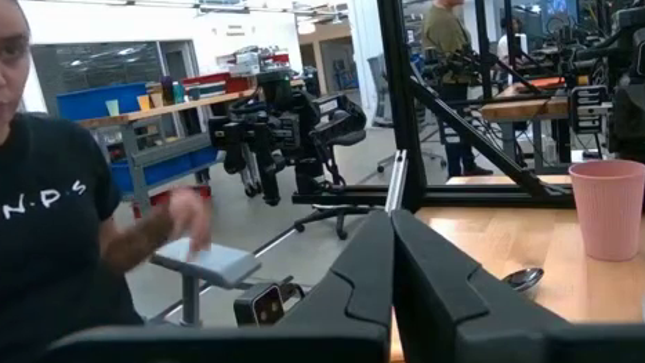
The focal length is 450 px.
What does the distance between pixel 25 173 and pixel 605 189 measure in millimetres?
710

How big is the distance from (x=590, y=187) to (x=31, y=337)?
698mm

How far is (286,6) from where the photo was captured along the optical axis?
5440 millimetres

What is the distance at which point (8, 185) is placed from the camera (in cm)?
57.0

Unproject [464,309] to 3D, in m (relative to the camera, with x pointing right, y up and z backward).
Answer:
(0.020, -0.018, -0.061)

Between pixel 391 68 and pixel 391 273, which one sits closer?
pixel 391 273

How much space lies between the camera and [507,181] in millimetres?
821

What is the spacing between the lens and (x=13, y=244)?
56.1 centimetres

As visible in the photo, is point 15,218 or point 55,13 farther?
point 55,13

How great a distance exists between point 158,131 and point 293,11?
9.793 ft

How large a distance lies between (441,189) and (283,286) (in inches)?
17.08

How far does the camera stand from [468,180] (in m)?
0.902

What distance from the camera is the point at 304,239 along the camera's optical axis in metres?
3.275

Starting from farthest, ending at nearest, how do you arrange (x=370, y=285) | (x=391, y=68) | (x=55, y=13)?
(x=55, y=13), (x=391, y=68), (x=370, y=285)

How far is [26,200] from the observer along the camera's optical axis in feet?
1.909

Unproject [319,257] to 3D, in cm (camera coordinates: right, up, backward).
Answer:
(-1.0, -48.5, -289.9)

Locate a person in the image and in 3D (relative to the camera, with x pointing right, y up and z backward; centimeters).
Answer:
[8,171], at (-38.5, 1.3, -57.3)

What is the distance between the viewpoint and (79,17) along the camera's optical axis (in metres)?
4.395
